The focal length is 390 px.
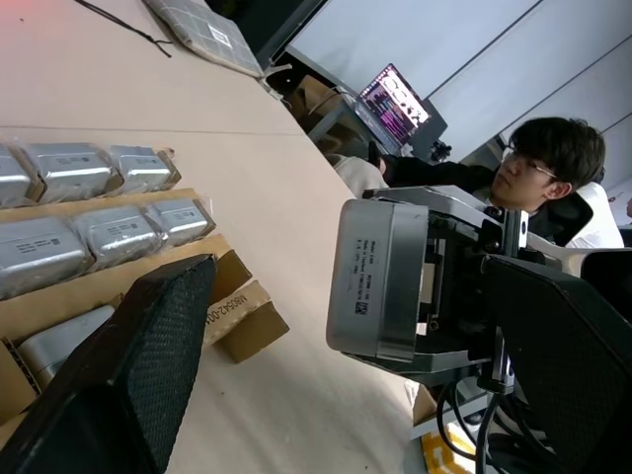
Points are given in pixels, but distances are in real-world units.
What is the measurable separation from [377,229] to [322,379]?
0.263 meters

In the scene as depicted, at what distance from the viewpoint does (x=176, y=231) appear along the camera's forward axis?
0.237 meters

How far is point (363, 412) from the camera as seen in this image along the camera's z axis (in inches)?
13.91

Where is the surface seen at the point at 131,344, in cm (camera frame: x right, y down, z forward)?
(-2.8, 1.6, 6.0)

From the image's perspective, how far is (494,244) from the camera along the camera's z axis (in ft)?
0.512

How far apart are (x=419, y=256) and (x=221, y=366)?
20.4cm

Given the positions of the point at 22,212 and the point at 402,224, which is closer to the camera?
the point at 402,224

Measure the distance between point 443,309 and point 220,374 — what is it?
6.57 inches

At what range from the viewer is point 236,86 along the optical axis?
0.608 metres

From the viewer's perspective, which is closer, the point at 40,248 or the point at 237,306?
the point at 40,248

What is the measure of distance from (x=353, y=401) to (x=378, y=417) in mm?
37

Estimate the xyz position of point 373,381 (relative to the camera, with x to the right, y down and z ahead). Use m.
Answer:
(0.060, 0.143, 0.395)

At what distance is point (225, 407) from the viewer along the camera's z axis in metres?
0.248

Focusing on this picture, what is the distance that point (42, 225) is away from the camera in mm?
172

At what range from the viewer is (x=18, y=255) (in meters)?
0.156

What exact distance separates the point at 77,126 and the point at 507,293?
12.74 inches

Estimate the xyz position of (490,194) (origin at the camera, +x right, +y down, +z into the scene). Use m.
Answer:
(0.505, -0.136, 1.115)

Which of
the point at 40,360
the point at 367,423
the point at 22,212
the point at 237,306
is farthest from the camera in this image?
the point at 367,423

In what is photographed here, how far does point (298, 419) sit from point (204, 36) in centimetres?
52.8

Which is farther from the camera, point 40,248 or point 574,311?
point 40,248

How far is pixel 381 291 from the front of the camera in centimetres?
10.0

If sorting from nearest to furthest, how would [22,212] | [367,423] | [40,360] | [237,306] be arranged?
1. [40,360]
2. [22,212]
3. [237,306]
4. [367,423]

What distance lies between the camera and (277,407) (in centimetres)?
28.0
